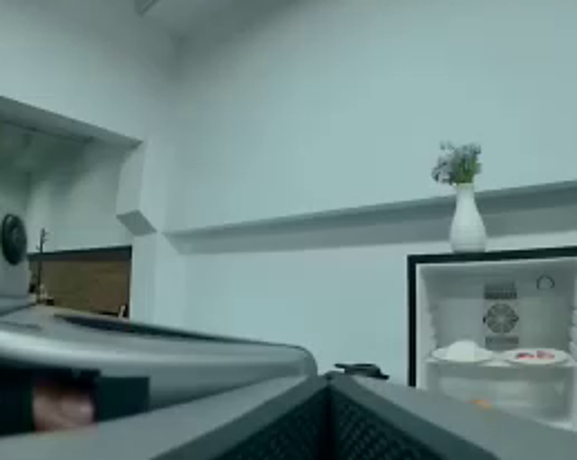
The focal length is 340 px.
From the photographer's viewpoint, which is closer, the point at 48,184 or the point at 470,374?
the point at 470,374

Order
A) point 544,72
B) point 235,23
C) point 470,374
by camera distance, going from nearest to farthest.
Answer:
1. point 470,374
2. point 544,72
3. point 235,23

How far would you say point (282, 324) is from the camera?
5.872ft

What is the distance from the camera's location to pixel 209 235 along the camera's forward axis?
2.292 metres

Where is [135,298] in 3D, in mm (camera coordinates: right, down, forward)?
(-1158, 513, 2471)

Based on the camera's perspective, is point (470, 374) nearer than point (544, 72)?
Yes

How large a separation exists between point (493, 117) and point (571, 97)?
0.297 m

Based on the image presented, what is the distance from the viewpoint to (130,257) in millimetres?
2951

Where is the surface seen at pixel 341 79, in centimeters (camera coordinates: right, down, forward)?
(24.7, -74.6, 155.8)

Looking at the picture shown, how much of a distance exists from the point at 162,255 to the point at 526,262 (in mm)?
2249

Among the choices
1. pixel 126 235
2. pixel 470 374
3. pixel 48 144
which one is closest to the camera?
pixel 470 374

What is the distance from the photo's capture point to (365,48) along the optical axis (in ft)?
4.867

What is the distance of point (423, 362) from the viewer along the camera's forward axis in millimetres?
765

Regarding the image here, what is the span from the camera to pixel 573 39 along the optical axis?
87.7 centimetres

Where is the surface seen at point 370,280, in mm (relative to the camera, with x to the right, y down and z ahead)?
(367, 231, 1493)

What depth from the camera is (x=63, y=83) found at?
1.948 meters

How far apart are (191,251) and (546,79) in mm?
2293

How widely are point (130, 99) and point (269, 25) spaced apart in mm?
1164

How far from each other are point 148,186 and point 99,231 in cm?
132.8

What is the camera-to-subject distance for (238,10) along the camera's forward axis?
2.269m

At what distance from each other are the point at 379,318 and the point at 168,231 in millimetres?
1584

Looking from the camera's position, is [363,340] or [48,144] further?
[48,144]

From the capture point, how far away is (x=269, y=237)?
6.339ft
